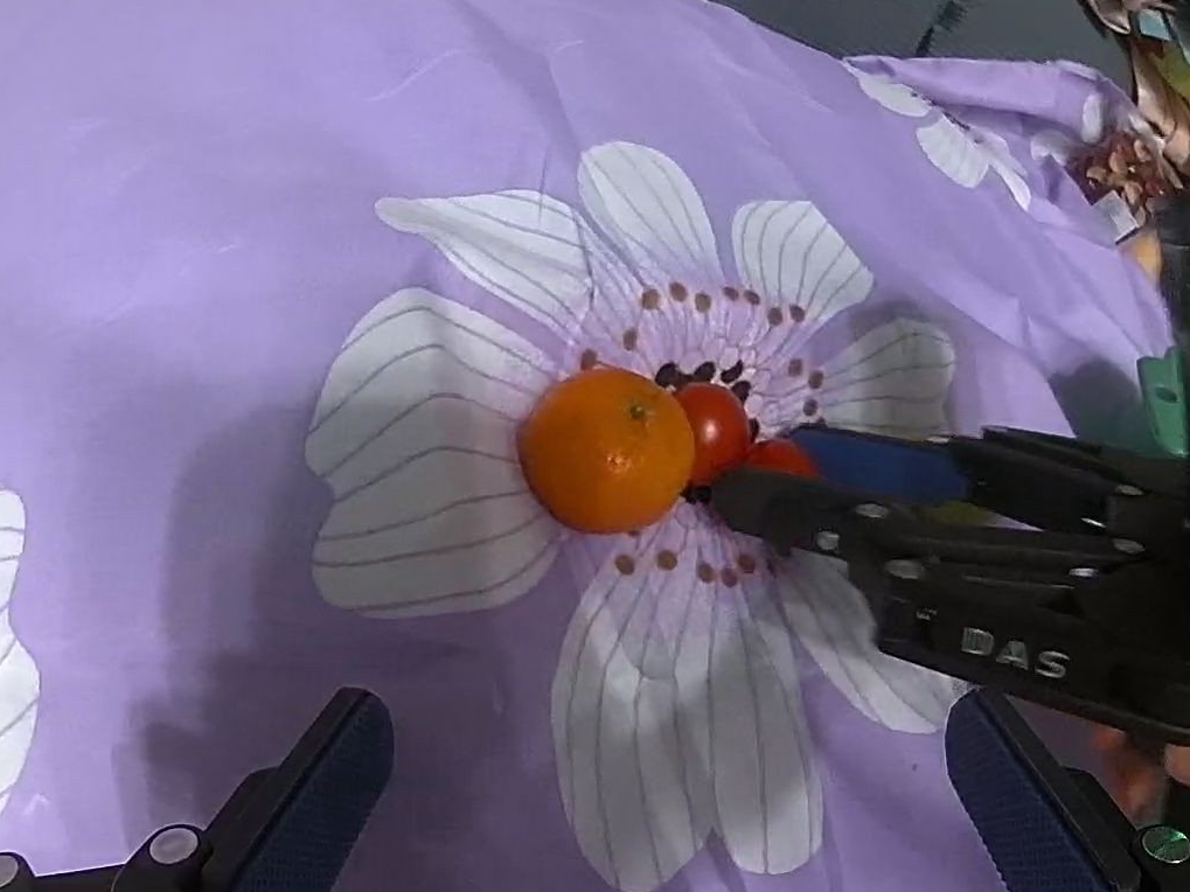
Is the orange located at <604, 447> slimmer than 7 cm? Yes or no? Yes
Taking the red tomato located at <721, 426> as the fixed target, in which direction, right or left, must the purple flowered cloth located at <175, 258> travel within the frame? Right
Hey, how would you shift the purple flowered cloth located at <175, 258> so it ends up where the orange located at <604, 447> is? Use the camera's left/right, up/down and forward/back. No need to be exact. 12 cm to the right, 5 cm down, 1 cm forward
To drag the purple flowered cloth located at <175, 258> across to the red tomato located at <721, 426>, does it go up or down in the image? Down
